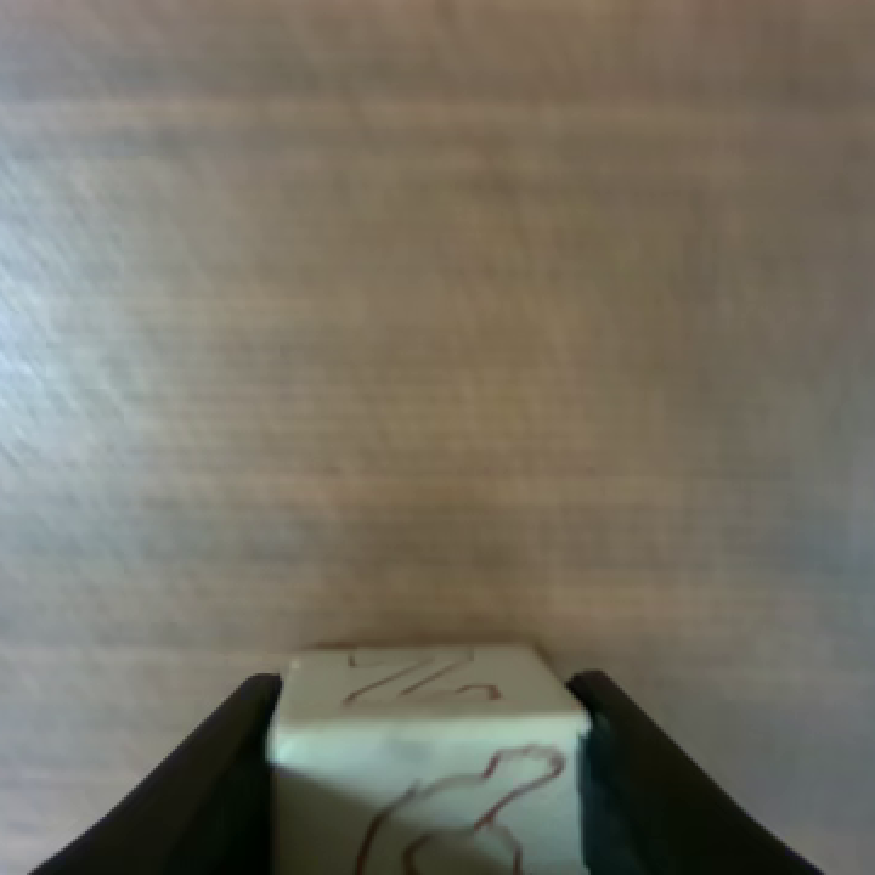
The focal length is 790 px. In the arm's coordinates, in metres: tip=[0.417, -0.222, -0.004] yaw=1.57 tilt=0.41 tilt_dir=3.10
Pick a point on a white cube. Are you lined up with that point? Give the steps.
White cube: pixel (426, 737)
Going straight down, the gripper lands at: (430, 718)
Error right in the picture ≈ -0.001 m
Error up in the picture ≈ 0.005 m (measured in the arm's xy plane; from this camera angle, the point appears below the landing spot)
Picture right, in the arm's axes = (cos(yaw), sin(yaw)) = (cos(1.57), sin(1.57)) = (0.001, 1.000)
Picture up, in the arm's axes = (-sin(yaw), cos(yaw)) = (-1.000, 0.001)
Move = error right * picture right + error up * picture up = -0.001 * (0.001, 1.000) + 0.005 * (-1.000, 0.001) = (-0.005, -0.001) m
Target = tip + move = (0.417, -0.222) + (-0.005, -0.001) = (0.412, -0.223) m
Distance to move = sqrt((-0.005)^2 + (-0.001)^2) = 0.005 m
Lined up (within 0.02 m)? 0.005 < 0.02, so yes
